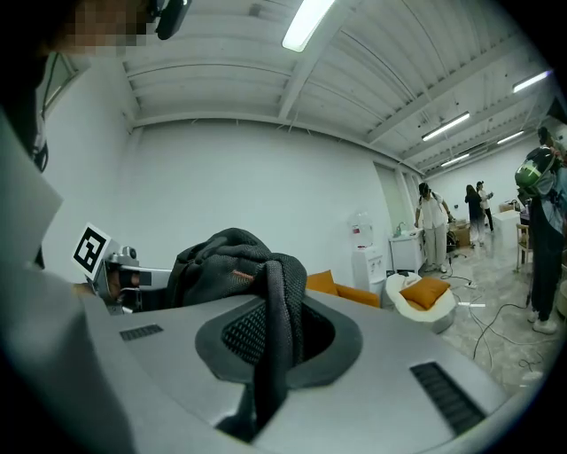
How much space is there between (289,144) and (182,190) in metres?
1.485

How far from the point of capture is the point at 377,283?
1.366 metres

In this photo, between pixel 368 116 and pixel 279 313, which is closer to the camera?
pixel 279 313

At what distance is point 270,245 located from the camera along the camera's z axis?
4.596 feet

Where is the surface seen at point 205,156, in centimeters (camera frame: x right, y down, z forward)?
(-90.0, -78.5, 131.8)

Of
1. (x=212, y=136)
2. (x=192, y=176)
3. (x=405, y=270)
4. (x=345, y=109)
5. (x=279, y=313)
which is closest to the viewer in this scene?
(x=279, y=313)

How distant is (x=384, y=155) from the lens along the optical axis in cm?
273.6

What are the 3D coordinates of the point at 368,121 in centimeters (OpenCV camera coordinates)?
(149.7, -183.5, 178.5)

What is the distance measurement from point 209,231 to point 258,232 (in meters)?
0.491

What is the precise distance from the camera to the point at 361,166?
2214 millimetres

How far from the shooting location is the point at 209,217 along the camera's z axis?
1.243 m

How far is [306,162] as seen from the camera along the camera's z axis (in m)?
1.763

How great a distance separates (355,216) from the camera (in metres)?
1.583

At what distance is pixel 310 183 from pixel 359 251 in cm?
108.0

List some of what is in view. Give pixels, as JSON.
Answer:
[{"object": "dark mound", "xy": [221, 258]}]

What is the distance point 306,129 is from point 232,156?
1.184 m

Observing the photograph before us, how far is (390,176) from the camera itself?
290.2cm

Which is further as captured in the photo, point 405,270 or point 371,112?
point 405,270
